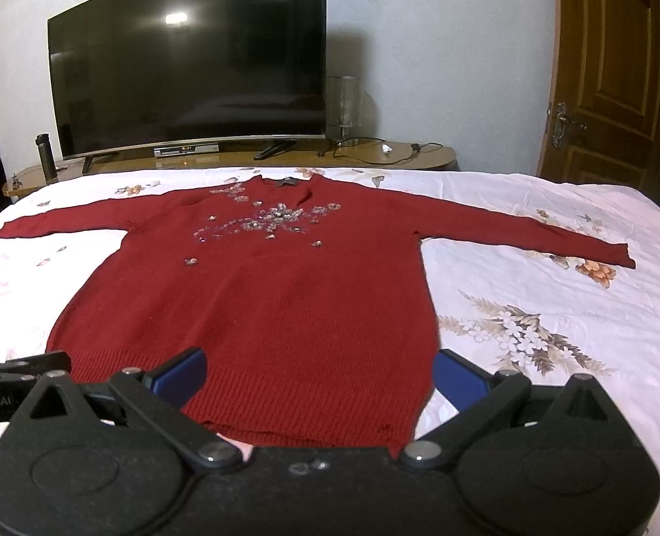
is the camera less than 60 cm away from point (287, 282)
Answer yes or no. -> Yes.
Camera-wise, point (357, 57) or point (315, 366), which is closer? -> Point (315, 366).
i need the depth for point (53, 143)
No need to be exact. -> 137 cm.
